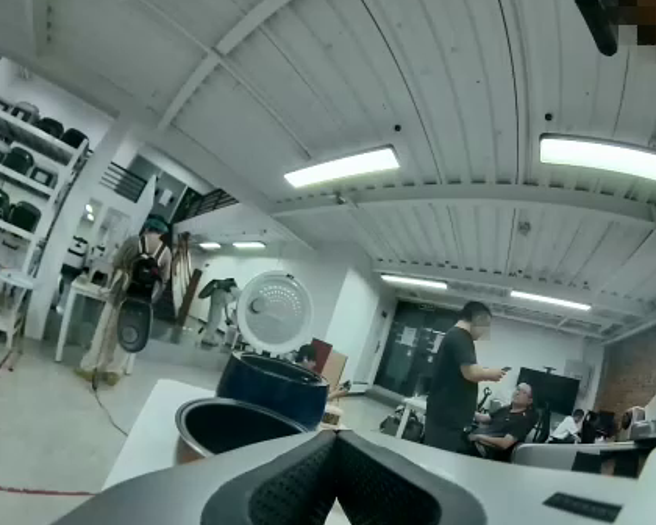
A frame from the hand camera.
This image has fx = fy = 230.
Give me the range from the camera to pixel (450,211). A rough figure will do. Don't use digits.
Nine feet.

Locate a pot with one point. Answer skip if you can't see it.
(230,427)

